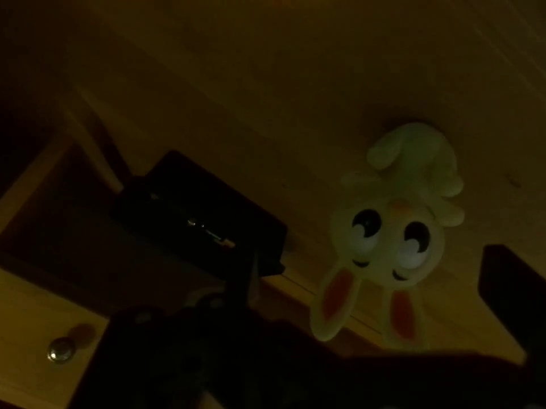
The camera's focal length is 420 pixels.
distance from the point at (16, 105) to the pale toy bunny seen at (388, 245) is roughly 40.5 cm
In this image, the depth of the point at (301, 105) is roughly 27.6 cm.
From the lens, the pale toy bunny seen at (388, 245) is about 19.2 cm away.
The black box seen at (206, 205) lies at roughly 40.8 cm from the camera.
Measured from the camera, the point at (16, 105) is 42.9 cm away.
